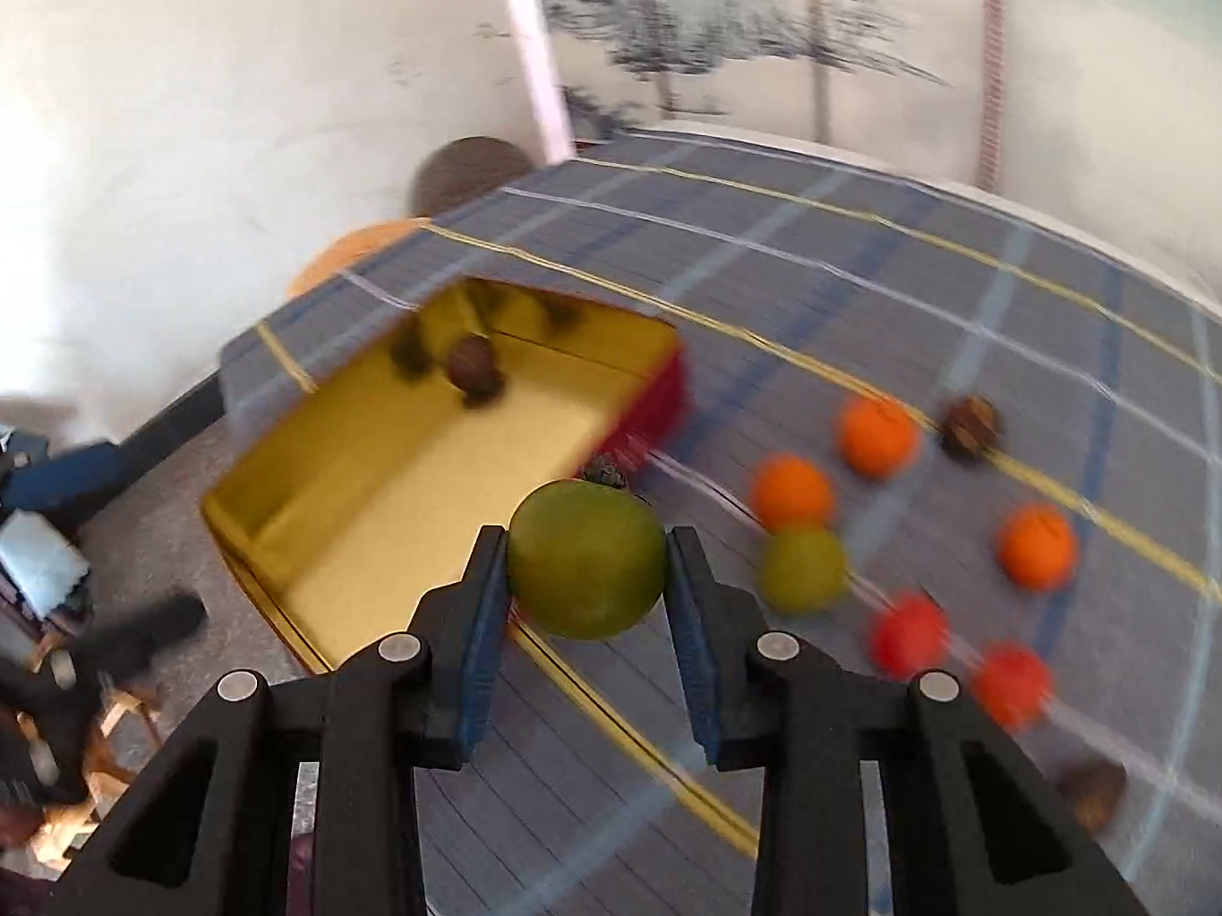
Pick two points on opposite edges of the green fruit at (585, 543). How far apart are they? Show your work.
Physical size: about 3.4 cm
Opposite edges: (581, 478), (593, 640)
Size in the image = sqrt((593 - 581)^2 + (640 - 478)^2) = 162 px
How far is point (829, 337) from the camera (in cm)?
32.2
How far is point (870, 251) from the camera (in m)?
0.388
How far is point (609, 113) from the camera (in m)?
1.575
